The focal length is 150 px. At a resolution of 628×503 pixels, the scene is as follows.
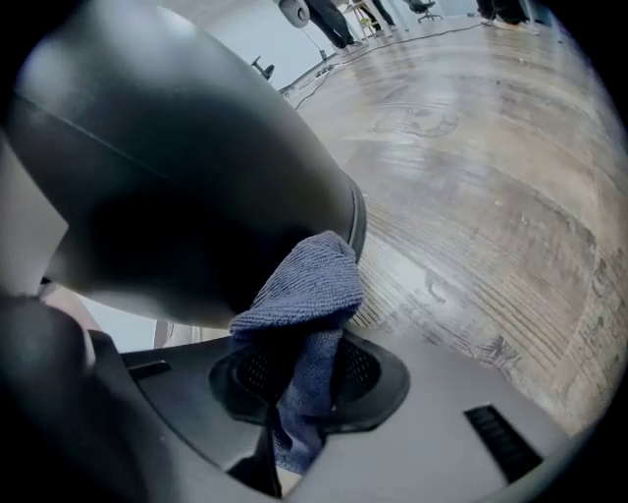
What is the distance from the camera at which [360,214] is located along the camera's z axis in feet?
0.417

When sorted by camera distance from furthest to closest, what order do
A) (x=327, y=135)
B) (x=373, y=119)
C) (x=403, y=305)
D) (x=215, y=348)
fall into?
(x=327, y=135), (x=373, y=119), (x=403, y=305), (x=215, y=348)

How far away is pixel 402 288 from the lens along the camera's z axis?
0.086 m

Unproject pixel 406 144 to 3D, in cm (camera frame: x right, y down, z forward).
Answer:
(9.8, -10.8, 11.9)

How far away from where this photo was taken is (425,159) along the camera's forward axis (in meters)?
0.102

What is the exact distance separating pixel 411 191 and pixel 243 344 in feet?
0.518

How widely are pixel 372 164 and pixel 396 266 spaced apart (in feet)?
0.368

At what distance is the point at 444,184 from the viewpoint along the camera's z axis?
87 millimetres

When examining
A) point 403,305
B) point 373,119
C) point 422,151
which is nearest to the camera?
point 403,305

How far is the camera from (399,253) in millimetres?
95

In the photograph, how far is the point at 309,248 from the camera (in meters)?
0.082

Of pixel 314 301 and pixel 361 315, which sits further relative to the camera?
pixel 361 315

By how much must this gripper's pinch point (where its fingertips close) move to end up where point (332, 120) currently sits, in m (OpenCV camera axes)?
(0.048, -0.314, 0.135)

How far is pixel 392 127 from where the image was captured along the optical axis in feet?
0.457

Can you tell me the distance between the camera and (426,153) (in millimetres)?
103

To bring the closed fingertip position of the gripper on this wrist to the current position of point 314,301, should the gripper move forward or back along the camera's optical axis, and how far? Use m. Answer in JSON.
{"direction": "back", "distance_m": 0.036}

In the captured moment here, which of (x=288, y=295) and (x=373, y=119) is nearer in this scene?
(x=288, y=295)

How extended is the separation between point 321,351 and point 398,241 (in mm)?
90

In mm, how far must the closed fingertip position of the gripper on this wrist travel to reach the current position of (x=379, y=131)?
229

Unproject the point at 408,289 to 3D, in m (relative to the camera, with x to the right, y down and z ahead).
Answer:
(0.062, 0.025, 0.083)

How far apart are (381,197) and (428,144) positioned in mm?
78

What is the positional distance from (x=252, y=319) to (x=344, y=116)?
333 millimetres

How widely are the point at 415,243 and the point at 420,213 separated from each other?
0.024 metres

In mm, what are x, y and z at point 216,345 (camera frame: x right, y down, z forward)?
(-49, 49, 61)

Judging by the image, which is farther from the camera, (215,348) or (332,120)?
(332,120)

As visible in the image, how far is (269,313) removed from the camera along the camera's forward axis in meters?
0.069

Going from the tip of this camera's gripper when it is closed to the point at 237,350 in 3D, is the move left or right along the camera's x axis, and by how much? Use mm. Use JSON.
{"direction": "left", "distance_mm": 30}
